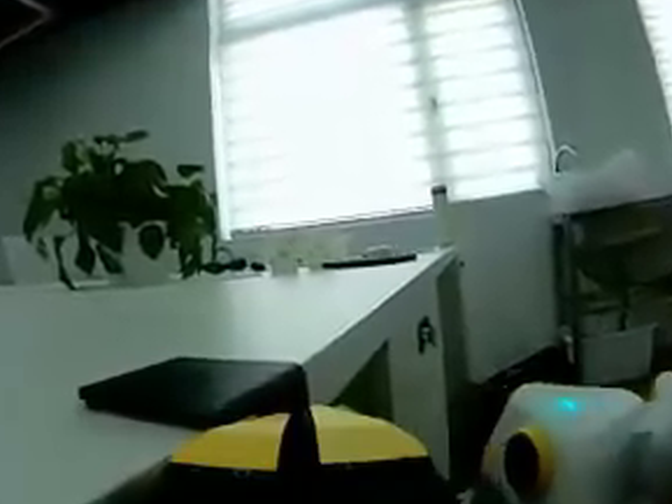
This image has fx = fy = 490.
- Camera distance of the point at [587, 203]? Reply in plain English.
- The point at [587, 203] sits about 1.62 m away.
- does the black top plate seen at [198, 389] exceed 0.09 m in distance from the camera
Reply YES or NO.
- YES.
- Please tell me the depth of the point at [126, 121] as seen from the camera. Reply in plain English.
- The point at [126, 121] sits about 2.86 m away.
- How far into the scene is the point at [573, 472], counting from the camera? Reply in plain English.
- The camera is 0.14 m from the point at [573, 472].
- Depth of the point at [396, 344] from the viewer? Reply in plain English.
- 0.37 m, roughly.
